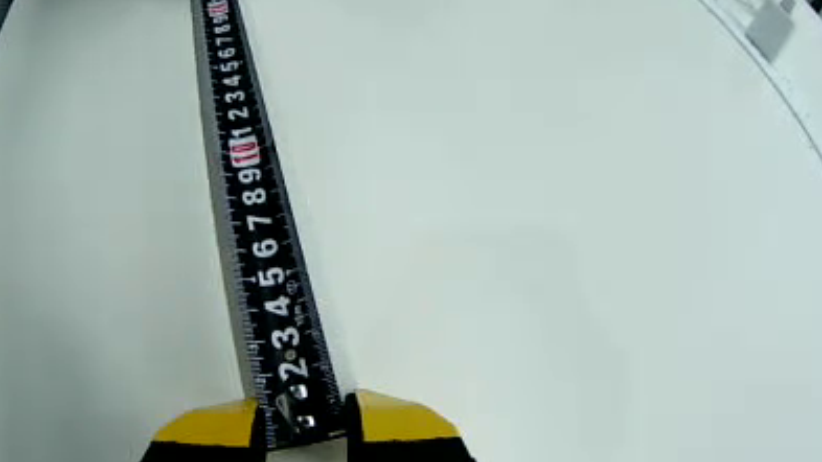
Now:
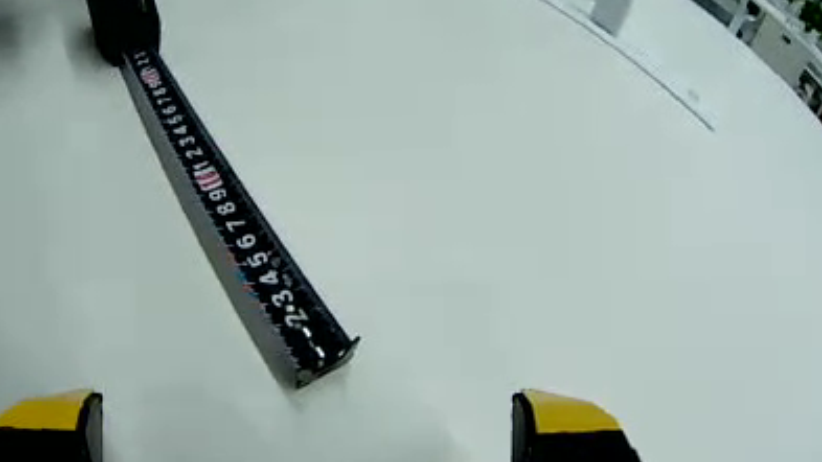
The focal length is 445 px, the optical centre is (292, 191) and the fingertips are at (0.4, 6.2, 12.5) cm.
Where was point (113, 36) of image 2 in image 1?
out of view
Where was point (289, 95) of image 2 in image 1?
[382, 55]
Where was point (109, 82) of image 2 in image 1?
[175, 11]
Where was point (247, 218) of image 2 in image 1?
[275, 217]
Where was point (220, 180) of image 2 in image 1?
[258, 157]
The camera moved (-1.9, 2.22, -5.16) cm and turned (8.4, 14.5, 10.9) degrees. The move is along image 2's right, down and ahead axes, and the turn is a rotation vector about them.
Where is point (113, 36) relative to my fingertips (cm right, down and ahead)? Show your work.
In image 1: out of view, so can't triangulate
Estimated depth ≈ 26.6 cm
Right of the camera ≈ -11.8 cm
Down from the camera ≈ -10.3 cm
From the fingertips = (right, down, depth) − fingertips = (-11.8, -10.3, 26.6) − (0.4, 6.2, 12.5) = (-12.2, -16.5, 14.1) cm
Between the fingers? no
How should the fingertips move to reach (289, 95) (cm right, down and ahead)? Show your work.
In image 1: (382, 55)
Lens distortion: small
Without the rotation = (382, 55) rotated by (-8.4, -14.5, -10.9) degrees = (248, 122)
Parallax in x = 248 − 289 = -41 px
Pixels from centre = 248 − 292 = -44 px
Depth = (focal length × move right − pixels from centre × move ahead) ÷ parallax = (445 × (-1.9) − (-44) × (-5.16)) ÷ (-41) = (-845.5 − 227.04) ÷ (-41) = -1072.54 ÷ (-41) = 26.2 cm
Right of the camera ≈ -0.1 cm
Down from the camera ≈ -5.8 cm
From the fingertips = (right, down, depth) − fingertips = (-0.1, -5.8, 26.2) − (0.4, 6.2, 12.5) = (-0.5, -12.0, 13.7) cm
Between the fingers? no
